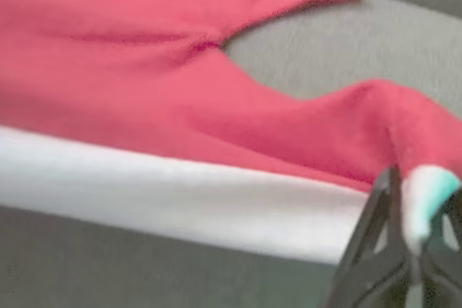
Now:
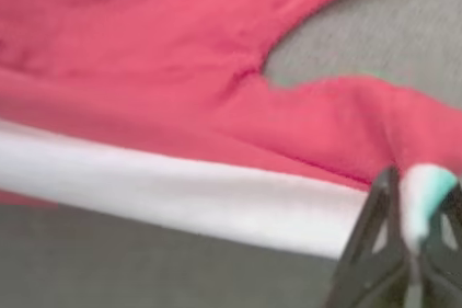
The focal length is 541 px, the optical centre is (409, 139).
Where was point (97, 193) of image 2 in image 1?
moved
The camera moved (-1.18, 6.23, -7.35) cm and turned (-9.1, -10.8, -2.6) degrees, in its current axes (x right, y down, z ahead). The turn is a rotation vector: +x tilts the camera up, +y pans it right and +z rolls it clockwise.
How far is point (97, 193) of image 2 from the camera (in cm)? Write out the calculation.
In image 1: it moved, so can't triangulate
Depth ≈ 14.5 cm
